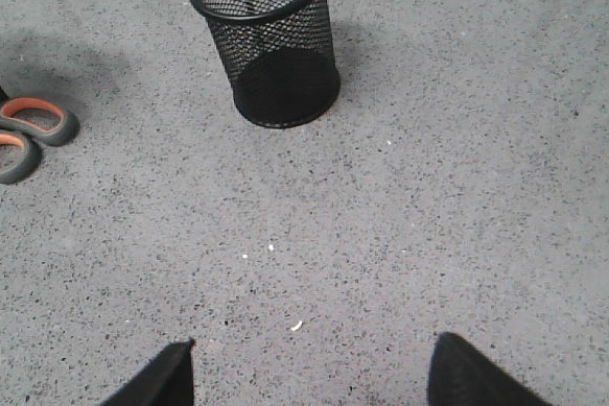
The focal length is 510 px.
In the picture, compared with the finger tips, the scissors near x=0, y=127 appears higher.
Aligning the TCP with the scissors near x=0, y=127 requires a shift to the left.
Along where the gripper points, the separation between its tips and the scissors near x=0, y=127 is 0.32 m.
